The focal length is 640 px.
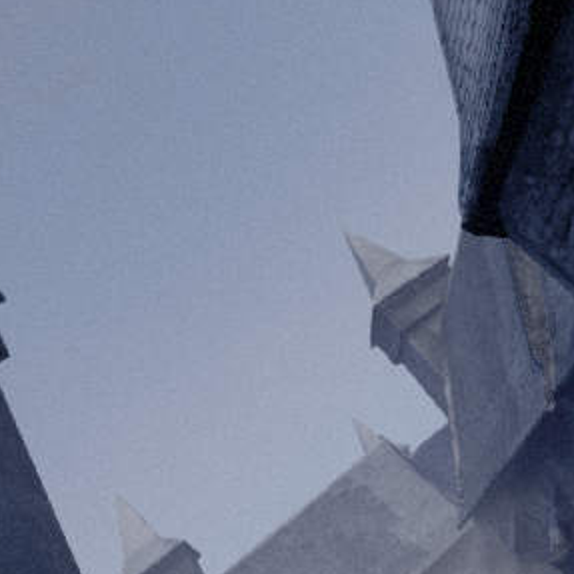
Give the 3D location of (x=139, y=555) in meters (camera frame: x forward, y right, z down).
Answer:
(37.38, -7.84, 13.62)

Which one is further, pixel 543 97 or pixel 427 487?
pixel 427 487

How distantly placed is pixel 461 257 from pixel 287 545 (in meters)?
21.3

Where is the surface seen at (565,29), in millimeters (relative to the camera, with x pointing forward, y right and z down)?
(2873, 1333, -1244)

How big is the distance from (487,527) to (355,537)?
1194 centimetres

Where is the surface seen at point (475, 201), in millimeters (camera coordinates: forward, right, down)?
(4144, 1232, -596)

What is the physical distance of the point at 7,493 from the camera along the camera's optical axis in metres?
9.75

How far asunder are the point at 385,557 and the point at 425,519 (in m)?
2.67

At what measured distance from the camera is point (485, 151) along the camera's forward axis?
3.71 metres

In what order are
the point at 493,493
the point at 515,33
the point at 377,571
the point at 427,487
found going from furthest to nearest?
the point at 427,487
the point at 377,571
the point at 493,493
the point at 515,33

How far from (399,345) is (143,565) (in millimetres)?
18278

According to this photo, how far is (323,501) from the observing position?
38.3 metres

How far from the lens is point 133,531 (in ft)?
126

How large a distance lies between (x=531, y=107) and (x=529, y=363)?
13062 millimetres

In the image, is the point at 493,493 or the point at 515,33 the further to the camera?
the point at 493,493

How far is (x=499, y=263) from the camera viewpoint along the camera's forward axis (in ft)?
56.6

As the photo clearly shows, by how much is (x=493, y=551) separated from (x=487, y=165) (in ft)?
79.7

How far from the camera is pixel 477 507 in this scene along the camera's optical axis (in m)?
22.2

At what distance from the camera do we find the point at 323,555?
117 ft

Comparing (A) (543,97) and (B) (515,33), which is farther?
(A) (543,97)

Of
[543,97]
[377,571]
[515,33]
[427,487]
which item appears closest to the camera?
[515,33]

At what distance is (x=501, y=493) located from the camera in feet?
69.8

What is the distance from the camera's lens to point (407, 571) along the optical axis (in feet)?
108
